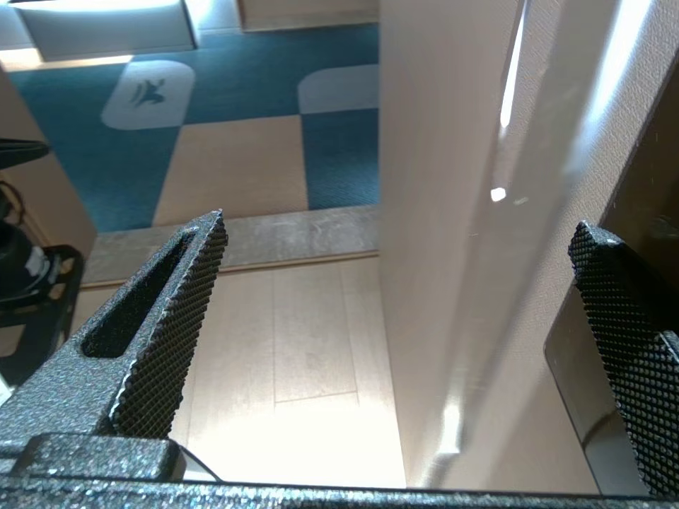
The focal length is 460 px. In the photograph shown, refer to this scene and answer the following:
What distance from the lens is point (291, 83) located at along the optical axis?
7.723ft

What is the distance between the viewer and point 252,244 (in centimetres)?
149.4

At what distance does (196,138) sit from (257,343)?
1173mm

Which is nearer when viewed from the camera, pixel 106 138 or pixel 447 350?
pixel 447 350

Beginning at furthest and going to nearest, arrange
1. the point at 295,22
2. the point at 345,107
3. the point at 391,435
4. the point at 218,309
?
the point at 295,22, the point at 345,107, the point at 218,309, the point at 391,435

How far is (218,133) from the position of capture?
204.0 centimetres

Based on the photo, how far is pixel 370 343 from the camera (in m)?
1.198

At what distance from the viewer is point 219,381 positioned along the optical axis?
3.812 ft

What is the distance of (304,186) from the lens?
170.2 cm

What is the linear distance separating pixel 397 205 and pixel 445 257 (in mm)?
360

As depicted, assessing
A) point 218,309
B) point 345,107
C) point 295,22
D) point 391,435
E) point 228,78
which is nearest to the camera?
point 391,435

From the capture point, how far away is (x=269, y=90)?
230.6 centimetres

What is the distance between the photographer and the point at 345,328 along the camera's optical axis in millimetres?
1239

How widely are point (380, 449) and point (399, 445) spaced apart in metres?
0.043

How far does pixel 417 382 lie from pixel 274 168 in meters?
1.306

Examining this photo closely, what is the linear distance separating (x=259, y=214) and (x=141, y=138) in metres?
0.868

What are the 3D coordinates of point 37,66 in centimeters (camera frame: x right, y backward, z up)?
(-185.5, -284.9, 115.6)

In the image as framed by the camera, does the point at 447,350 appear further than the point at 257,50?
No

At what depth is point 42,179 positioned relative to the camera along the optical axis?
1.292 meters

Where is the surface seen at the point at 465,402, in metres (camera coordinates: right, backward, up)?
(0.111, -0.401, -0.131)

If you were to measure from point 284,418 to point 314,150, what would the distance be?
113.9cm

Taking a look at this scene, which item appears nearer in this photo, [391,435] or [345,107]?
[391,435]

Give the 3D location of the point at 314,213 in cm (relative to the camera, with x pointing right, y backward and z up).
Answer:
(-8.8, -157.9, 14.4)
